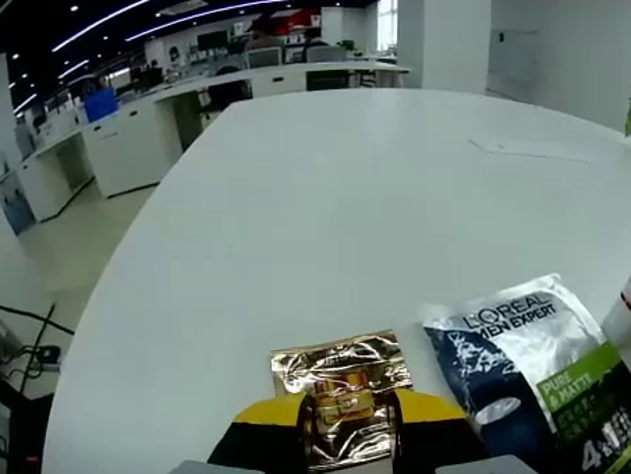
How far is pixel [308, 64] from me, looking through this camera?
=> around 221.0 centimetres
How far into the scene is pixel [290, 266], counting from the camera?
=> around 19.2 centimetres
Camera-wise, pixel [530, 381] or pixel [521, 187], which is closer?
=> pixel [530, 381]
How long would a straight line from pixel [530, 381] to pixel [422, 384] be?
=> around 5.6 centimetres
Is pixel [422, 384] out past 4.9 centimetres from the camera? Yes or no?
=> yes
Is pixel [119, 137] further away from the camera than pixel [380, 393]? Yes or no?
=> yes
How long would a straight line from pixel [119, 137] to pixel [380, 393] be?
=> around 260.7 centimetres
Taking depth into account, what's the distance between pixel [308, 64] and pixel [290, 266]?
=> around 251.4 centimetres
